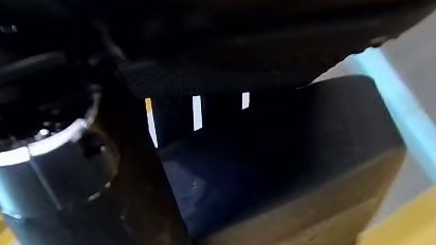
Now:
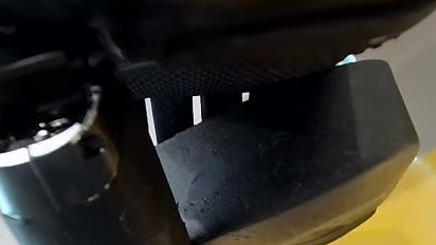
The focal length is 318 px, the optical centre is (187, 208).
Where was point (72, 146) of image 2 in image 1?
on the gripper
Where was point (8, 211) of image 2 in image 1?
on the gripper
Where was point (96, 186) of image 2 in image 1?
on the gripper
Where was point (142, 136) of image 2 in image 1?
on the gripper
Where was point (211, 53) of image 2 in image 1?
on the gripper
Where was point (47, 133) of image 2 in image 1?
on the gripper
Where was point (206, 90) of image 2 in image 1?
on the gripper
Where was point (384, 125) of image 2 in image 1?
on the gripper
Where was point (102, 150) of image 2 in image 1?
on the gripper
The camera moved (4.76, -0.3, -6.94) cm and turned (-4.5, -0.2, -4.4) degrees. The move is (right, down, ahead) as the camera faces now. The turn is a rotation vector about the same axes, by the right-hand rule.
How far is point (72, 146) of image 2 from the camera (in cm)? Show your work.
In image 1: it moves with the camera, so can't triangulate
Depth by eye ≈ 4.9 cm
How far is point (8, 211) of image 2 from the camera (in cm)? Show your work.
In image 1: it moves with the camera, so can't triangulate
Depth by eye ≈ 5.5 cm
